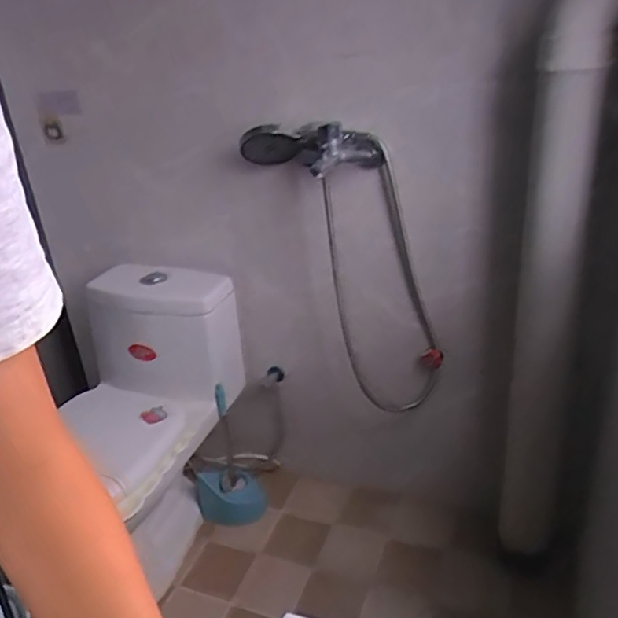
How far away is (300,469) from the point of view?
5.764ft

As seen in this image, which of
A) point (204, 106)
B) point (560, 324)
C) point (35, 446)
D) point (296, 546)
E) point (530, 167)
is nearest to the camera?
point (35, 446)

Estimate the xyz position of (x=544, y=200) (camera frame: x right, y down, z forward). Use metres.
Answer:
(0.427, -0.198, 1.064)

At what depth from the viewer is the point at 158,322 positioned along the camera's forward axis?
151.9cm

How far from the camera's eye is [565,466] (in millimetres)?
1349

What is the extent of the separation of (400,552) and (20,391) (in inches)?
57.18

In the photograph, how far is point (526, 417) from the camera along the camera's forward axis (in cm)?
144.5

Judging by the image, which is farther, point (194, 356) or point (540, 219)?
point (194, 356)

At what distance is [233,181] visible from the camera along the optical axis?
1479 mm

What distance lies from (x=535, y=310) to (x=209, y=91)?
37.14 inches

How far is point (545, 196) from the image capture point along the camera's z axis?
106.0cm

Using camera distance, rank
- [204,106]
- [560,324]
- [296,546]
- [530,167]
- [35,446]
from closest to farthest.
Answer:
1. [35,446]
2. [530,167]
3. [560,324]
4. [204,106]
5. [296,546]

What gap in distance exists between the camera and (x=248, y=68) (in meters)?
1.375

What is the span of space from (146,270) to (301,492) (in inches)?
30.90

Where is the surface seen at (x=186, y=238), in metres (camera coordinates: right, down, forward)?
(-0.327, -0.188, 1.566)

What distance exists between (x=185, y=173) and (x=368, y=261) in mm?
546

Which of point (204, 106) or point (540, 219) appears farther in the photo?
point (204, 106)

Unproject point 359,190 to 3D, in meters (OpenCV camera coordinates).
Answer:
(0.118, -0.274, 1.359)

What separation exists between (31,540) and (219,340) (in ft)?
4.397

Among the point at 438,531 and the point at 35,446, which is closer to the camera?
the point at 35,446

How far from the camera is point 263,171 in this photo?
1.419 metres

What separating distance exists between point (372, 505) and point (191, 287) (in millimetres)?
783

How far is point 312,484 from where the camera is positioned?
1.733 m
